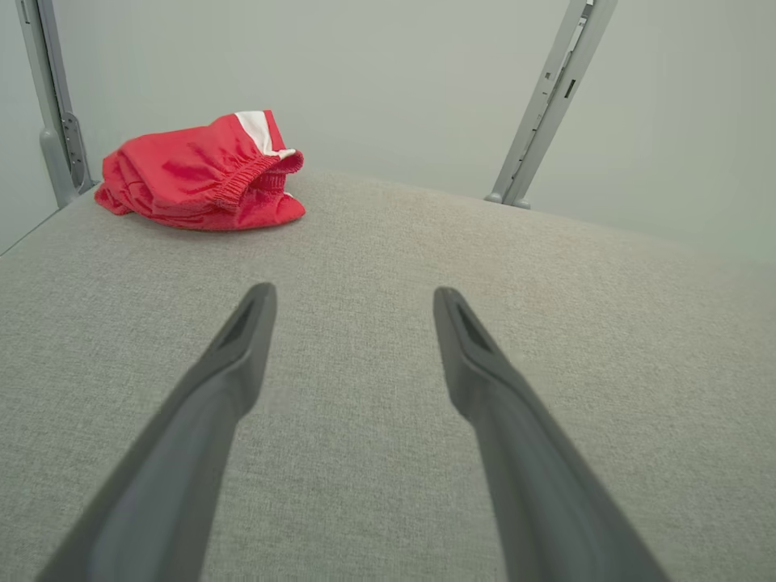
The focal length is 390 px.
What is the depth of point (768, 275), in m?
0.523
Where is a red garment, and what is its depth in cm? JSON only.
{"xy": [196, 176], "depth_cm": 34.2}
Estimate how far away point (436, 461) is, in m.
0.235
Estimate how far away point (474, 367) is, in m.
0.079
